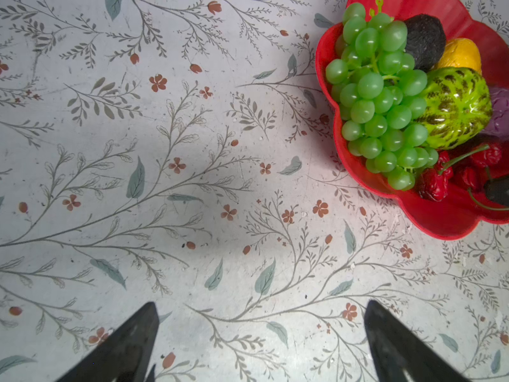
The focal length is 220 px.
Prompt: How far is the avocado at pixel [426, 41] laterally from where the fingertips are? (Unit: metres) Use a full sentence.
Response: The left/right displacement of the avocado at pixel [426, 41] relative to the tool tip is 0.164 metres to the right.

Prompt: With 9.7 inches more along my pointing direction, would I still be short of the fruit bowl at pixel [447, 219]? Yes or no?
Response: no

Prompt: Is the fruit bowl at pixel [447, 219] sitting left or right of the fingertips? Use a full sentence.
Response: Compared with the jaws, the fruit bowl at pixel [447, 219] is off to the right.

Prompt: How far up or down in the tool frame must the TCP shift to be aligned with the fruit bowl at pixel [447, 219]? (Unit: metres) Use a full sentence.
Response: In the end effector's frame, the vertical correction needed to align with the fruit bowl at pixel [447, 219] is 0.023 metres down.

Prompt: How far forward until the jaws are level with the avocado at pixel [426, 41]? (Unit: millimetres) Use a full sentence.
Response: Only counting the approach direction, the avocado at pixel [426, 41] is forward of the fingertip plane by 183 millimetres.

